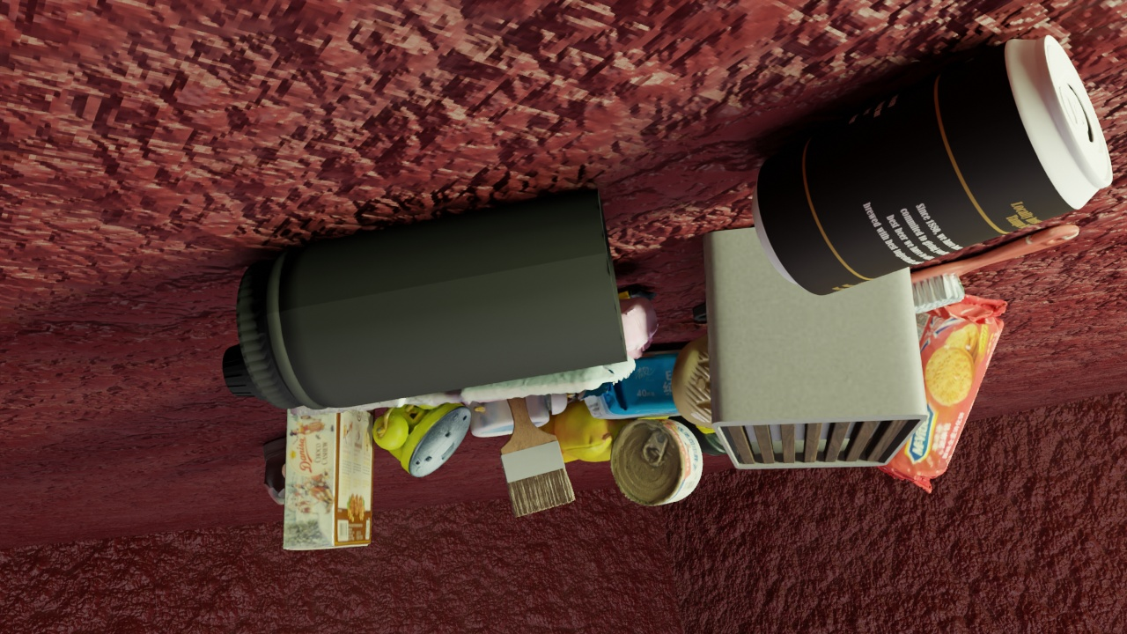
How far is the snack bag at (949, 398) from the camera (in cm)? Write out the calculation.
Edge pixels: (975, 296), (904, 479)
Real size across the view ≈ 17.1 cm
Size in the image = sqrt((975 - 904)^2 + (479 - 296)^2) = 196 px
Focal length ≈ 810 px
Depth = focal length * real size / size in the image = 810 * 17.1 / 196 = 70.7 cm
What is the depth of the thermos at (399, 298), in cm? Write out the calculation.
Edge pixels: (226, 351), (616, 282)
Real size across the view ≈ 20.0 cm
Size in the image = sqrt((616 - 226)^2 + (351 - 282)^2) = 396 px
Depth = focal length * real size / size in the image = 810 * 20.0 / 396 = 40.9 cm
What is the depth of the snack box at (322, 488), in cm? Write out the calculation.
Edge pixels: (329, 412), (326, 549)
Real size across the view ≈ 11.7 cm
Size in the image = sqrt((329 - 326)^2 + (549 - 412)^2) = 137 px
Depth = focal length * real size / size in the image = 810 * 11.7 / 137 = 69.2 cm
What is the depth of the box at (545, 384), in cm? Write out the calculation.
Edge pixels: (303, 415), (650, 301)
Real size across the view ≈ 22.7 cm
Size in the image = sqrt((650 - 303)^2 + (415 - 301)^2) = 365 px
Depth = focal length * real size / size in the image = 810 * 22.7 / 365 = 50.4 cm
